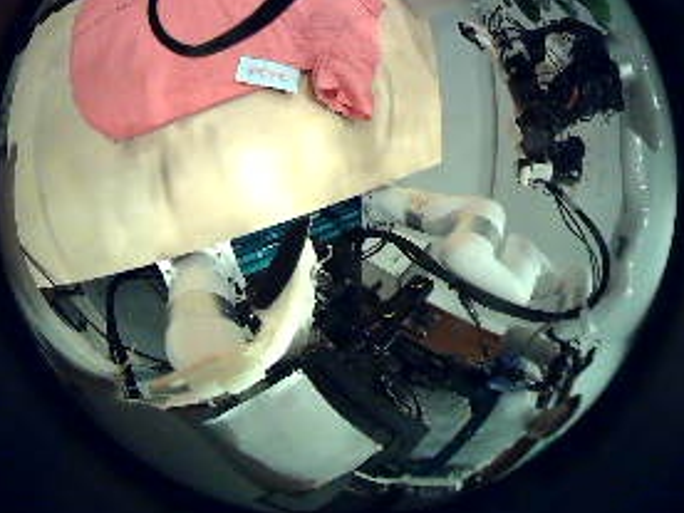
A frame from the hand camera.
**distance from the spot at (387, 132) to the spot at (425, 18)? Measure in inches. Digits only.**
21.0

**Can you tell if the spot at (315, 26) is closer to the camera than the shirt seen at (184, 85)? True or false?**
false

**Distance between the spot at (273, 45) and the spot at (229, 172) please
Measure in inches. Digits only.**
8.3

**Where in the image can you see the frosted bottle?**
not visible

